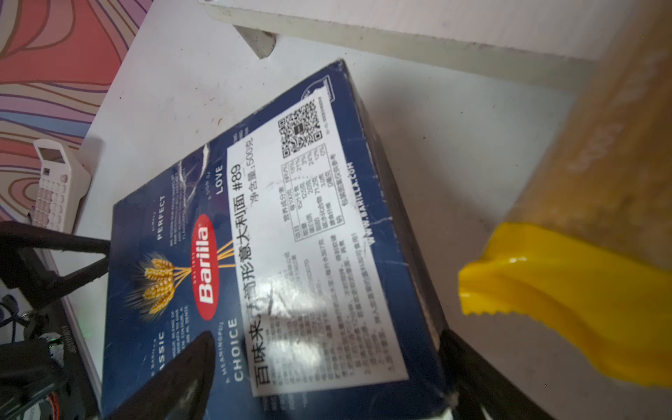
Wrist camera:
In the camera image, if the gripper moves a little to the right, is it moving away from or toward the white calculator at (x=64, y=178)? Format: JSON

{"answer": "away from"}

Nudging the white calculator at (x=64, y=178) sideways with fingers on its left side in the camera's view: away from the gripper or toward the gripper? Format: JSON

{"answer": "toward the gripper"}

